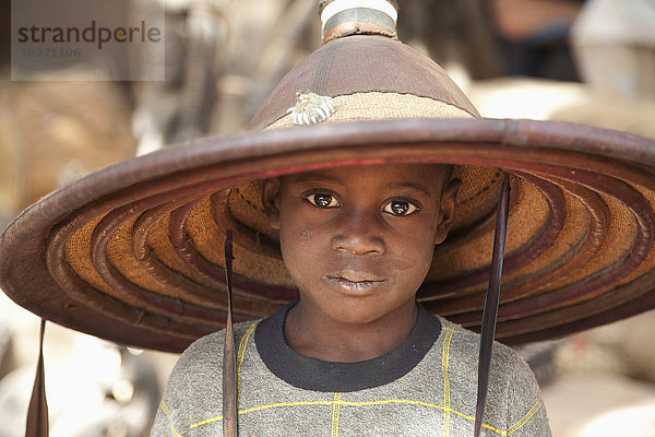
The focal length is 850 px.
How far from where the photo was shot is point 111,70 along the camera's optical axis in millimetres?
4109

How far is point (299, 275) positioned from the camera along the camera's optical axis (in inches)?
50.9

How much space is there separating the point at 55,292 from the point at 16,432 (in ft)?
4.22

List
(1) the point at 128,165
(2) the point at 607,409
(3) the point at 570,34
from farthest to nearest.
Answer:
(3) the point at 570,34 → (2) the point at 607,409 → (1) the point at 128,165

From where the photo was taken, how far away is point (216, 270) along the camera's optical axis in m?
1.53

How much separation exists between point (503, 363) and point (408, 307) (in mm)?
174

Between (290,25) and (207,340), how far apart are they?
2.50 meters

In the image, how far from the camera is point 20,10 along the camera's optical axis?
4.12 metres

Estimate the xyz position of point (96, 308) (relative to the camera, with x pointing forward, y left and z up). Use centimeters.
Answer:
(143, 39, -15)

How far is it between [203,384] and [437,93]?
583 millimetres

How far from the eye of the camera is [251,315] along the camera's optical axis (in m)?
1.64

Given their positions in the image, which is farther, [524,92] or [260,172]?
[524,92]

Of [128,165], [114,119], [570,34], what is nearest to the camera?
[128,165]

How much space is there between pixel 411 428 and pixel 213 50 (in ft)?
8.31

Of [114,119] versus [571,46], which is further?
[571,46]

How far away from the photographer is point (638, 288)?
1443 millimetres

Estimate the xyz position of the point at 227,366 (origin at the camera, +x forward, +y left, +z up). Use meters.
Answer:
(1.31, 0.15, -0.23)

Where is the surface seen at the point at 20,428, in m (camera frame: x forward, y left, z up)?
(2.47, 0.89, -0.61)

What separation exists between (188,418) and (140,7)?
8.38 feet

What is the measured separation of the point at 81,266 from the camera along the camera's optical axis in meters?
1.36

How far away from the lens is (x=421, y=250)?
4.22ft

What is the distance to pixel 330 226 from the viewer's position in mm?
1254

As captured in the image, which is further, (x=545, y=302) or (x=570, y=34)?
(x=570, y=34)
